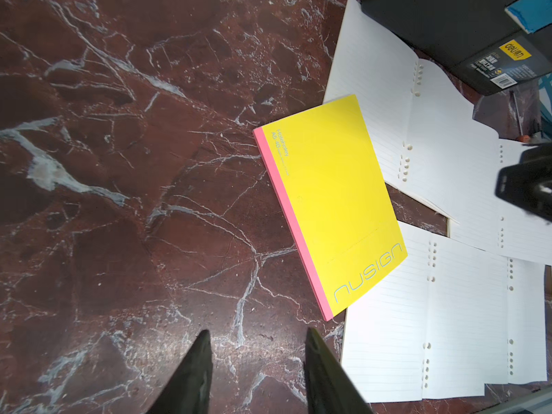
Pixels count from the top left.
Is the gap between the gripper fingertips and the loose lined sheets at most 0.7 m, measured in a straight line? Return a boolean. Answer: True
vertically in the picture, does the notebook go down or up to reach the loose lined sheets? Answer: down
which direction does the notebook need to go to line up with the gripper, right or left as seen in the picture? Answer: left
